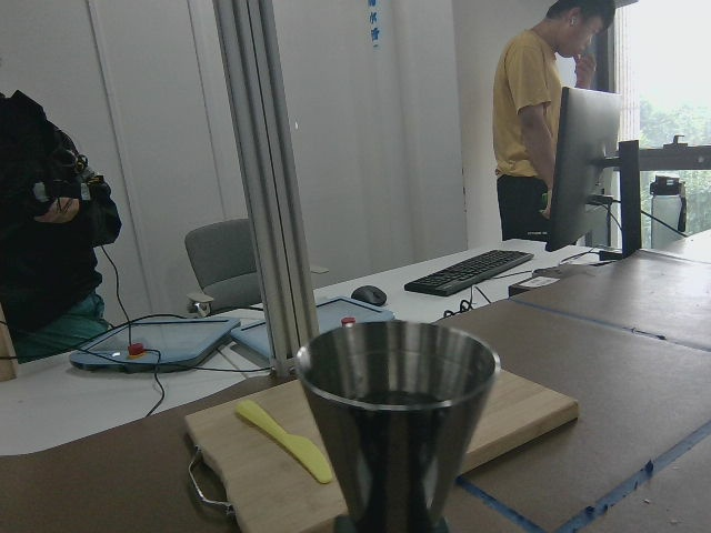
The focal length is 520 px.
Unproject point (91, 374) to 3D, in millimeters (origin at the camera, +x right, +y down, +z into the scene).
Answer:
(-521, 208, 1017)

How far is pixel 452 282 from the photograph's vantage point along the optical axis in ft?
4.36

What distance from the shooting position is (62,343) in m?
1.31

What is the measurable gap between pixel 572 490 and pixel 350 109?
2695 millimetres

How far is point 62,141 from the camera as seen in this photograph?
1075 mm

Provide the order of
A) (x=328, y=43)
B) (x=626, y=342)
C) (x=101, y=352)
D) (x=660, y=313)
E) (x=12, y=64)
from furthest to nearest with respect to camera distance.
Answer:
1. (x=328, y=43)
2. (x=12, y=64)
3. (x=101, y=352)
4. (x=660, y=313)
5. (x=626, y=342)

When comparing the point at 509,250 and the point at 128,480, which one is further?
the point at 509,250

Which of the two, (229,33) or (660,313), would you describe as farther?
(660,313)

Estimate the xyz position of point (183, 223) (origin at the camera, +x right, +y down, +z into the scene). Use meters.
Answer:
(-0.816, -0.216, 2.446)

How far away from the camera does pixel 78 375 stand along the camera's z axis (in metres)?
1.02

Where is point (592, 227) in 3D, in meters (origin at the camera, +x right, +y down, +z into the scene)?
(0.565, -0.101, 1.233)

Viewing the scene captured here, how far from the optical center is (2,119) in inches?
38.24

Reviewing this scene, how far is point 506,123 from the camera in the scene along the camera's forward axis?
2.04m

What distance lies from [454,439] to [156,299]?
7.991 feet

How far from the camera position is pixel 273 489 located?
1.359 ft

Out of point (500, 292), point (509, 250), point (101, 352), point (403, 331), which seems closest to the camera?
point (403, 331)

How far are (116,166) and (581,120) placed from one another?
6.361ft

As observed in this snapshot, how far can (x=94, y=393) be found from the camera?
92.8cm

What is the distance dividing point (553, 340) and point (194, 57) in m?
2.23

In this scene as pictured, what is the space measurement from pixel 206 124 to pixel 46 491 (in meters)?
2.21

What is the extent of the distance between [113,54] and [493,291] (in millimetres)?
1913

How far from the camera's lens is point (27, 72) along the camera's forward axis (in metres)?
2.04
